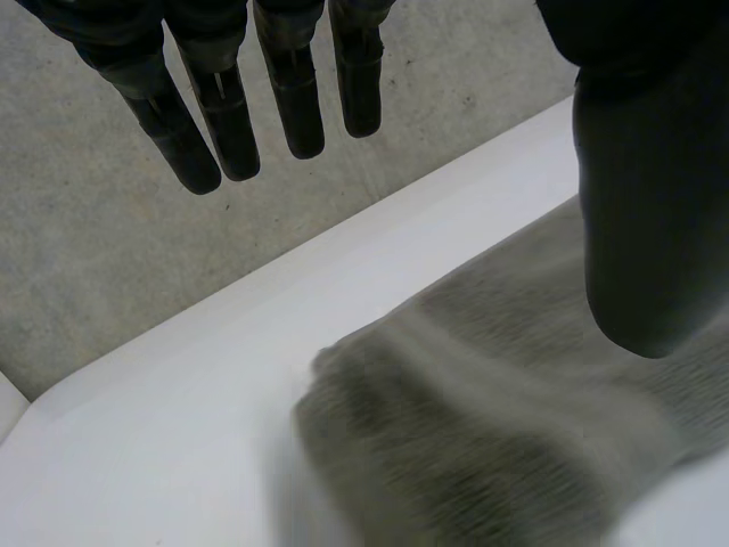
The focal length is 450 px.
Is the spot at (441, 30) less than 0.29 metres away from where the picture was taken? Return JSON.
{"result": false}
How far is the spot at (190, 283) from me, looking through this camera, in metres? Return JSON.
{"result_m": 0.645}
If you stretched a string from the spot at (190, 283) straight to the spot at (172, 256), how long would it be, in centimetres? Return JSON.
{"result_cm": 4.5}
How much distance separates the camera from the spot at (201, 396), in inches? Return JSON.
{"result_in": 15.0}
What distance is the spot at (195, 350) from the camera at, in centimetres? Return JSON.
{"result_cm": 48.1}
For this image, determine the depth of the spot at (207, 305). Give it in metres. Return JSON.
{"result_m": 0.614}
